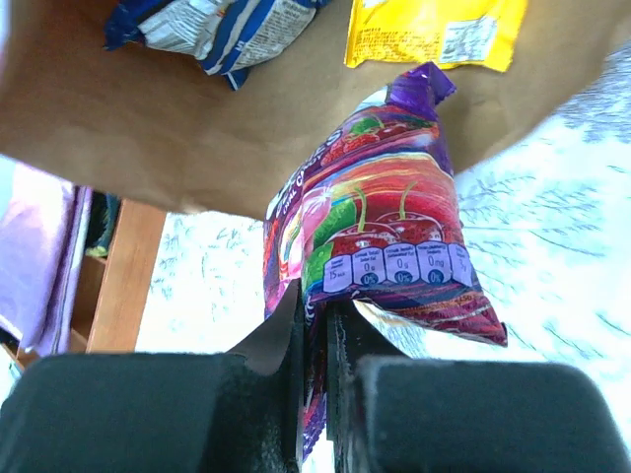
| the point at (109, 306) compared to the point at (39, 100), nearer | the point at (39, 100) |
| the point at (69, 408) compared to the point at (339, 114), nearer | the point at (69, 408) |
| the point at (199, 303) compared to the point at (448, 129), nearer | the point at (448, 129) |
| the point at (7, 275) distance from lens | 42.0 centimeters |
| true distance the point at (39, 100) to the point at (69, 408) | 25.7 centimeters |
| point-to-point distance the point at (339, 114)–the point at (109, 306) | 29.0 centimeters |
